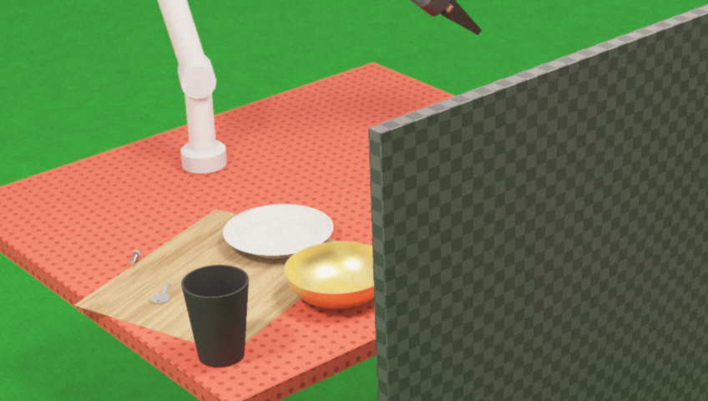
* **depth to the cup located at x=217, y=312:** 2.00 m
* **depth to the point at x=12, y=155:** 4.22 m
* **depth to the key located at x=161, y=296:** 2.22 m
